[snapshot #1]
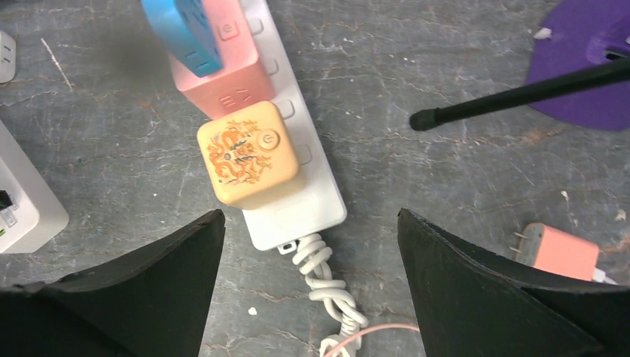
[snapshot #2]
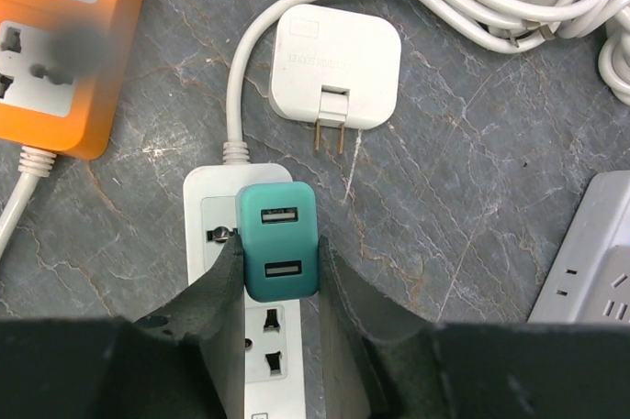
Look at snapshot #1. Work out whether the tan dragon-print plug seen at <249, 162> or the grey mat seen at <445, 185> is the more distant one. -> The grey mat
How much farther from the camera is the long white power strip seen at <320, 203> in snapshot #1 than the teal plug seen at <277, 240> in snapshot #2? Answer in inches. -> 4.8 inches
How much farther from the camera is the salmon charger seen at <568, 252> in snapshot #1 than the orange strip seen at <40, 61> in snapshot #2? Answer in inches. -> 3.2 inches
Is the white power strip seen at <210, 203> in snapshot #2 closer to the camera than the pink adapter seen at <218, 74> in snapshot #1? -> Yes
